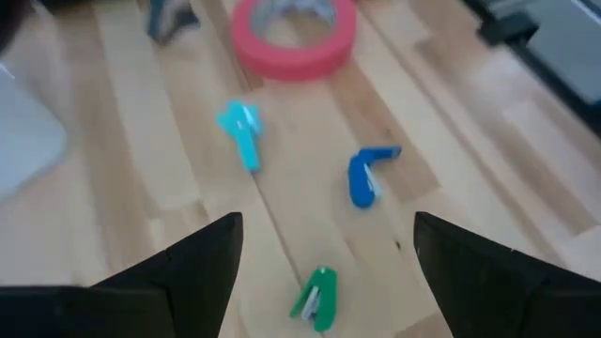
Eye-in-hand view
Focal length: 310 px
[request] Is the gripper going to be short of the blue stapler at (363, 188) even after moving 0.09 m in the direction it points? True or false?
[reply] true
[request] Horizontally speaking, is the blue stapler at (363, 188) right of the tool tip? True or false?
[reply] true
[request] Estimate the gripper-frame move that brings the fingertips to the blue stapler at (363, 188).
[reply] 0.035 m right; 0.032 m down; 0.110 m forward
